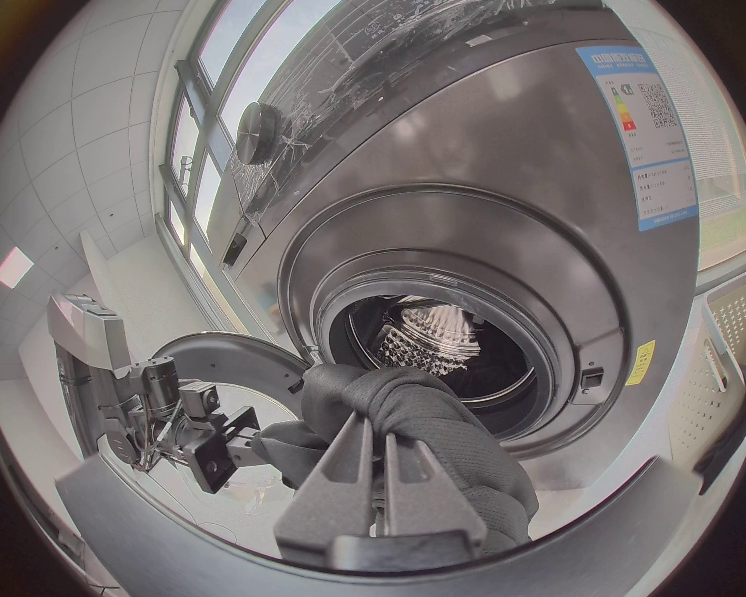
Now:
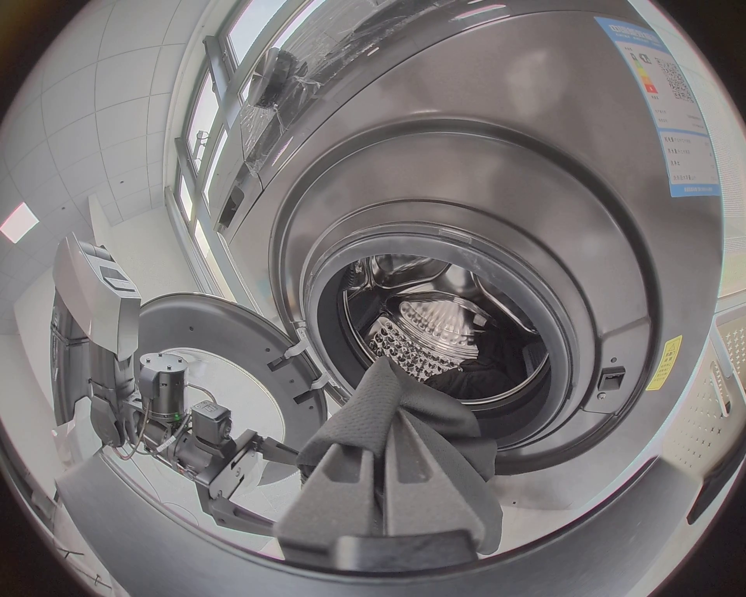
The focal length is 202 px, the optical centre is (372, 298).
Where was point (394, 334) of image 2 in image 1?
[399, 340]
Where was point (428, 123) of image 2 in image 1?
[412, 185]
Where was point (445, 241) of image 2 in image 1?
[435, 284]
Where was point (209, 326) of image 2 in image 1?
[230, 361]
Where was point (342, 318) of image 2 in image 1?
[350, 337]
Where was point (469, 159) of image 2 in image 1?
[450, 216]
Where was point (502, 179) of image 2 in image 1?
[480, 231]
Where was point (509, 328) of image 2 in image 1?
hidden
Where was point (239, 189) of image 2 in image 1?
[241, 236]
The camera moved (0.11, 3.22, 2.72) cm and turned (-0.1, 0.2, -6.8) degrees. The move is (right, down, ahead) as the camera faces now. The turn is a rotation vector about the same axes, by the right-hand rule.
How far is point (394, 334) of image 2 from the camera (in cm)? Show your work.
Same point in image 1: (399, 340)
Lens distortion: small
Corrected for the turn = (399, 340) rotated by (0.1, -0.2, 6.8) degrees = (393, 342)
Shift in y = 342 - 334 = 8 px, too small to triangulate
Estimated depth: about 58.0 cm
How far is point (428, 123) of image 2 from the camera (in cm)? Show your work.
Same point in image 1: (412, 185)
Lens distortion: too large to triangulate
Estimated depth: about 9.2 cm
